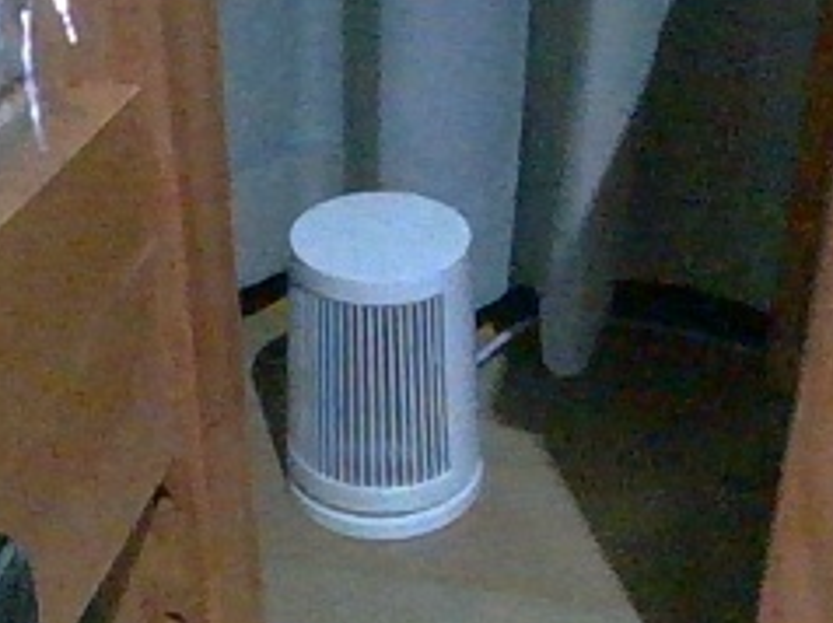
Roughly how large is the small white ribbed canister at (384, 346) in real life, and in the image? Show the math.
Physical size ≈ 21.7 cm
Opposite edges: (384, 194), (384, 537)
Apparent size = 537 - 194 = 343 px
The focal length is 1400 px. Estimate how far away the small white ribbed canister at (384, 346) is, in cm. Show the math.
Distance = focal length × physical size / apparent size = 1400 × 21.7 / 343 = 88.6 cm
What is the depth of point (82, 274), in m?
0.43
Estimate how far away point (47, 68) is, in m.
0.45
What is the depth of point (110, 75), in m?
0.46
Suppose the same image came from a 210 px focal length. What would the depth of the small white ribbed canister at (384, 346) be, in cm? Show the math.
Distance = focal length × physical size / apparent size = 210 × 21.7 / 343 = 13.3 cm
